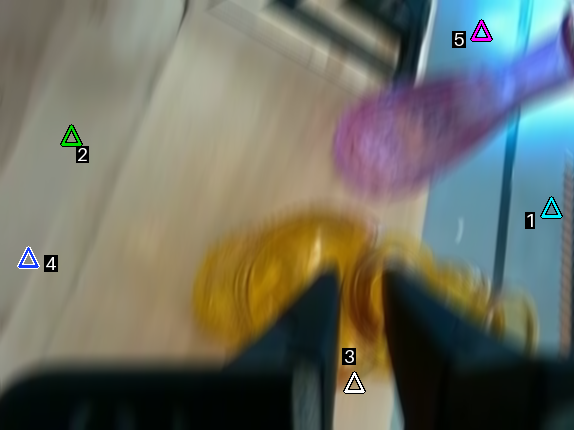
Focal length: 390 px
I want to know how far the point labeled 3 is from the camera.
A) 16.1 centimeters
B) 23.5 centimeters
B) 23.5 centimeters
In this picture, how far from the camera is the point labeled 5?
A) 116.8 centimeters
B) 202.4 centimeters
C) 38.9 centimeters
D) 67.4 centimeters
B) 202.4 centimeters
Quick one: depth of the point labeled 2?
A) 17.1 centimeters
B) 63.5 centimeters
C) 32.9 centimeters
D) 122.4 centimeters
C) 32.9 centimeters
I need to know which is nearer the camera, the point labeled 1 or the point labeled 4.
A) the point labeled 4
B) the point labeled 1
A) the point labeled 4
